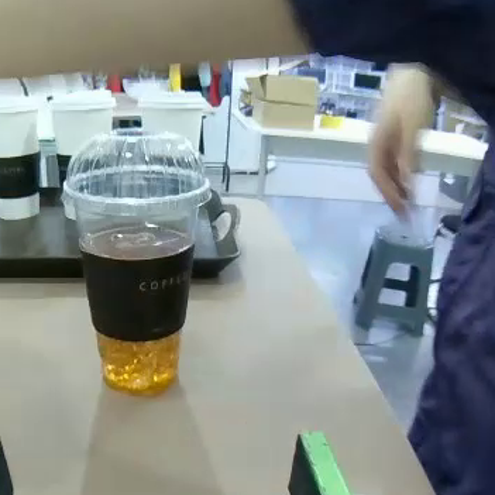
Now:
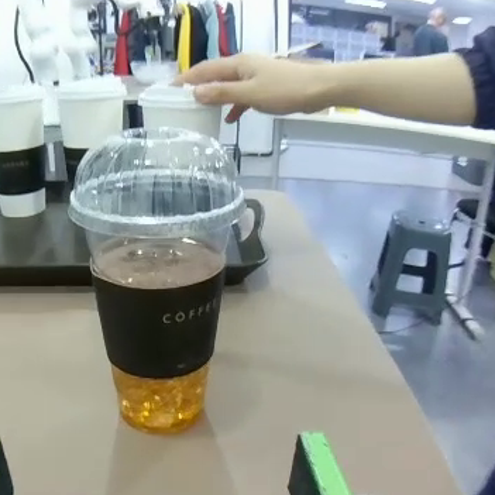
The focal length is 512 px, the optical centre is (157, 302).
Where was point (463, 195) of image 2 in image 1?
[448, 212]
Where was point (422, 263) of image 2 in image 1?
[404, 277]
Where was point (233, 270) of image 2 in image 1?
[208, 262]
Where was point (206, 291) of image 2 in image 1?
[177, 264]
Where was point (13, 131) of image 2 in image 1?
[10, 139]
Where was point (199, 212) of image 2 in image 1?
[170, 195]
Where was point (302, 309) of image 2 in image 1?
[271, 298]
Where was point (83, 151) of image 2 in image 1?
[75, 158]
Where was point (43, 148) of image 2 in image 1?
[37, 157]
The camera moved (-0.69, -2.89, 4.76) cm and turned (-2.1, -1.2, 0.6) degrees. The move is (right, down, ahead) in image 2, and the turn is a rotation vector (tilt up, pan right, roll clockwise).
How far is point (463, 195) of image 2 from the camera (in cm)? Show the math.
Same point in image 1: (448, 212)
Lens distortion: too large to triangulate
Depth ≈ 394.1 cm
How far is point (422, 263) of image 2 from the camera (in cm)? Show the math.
Same point in image 1: (404, 277)
Lens distortion: too large to triangulate
Depth ≈ 223.7 cm
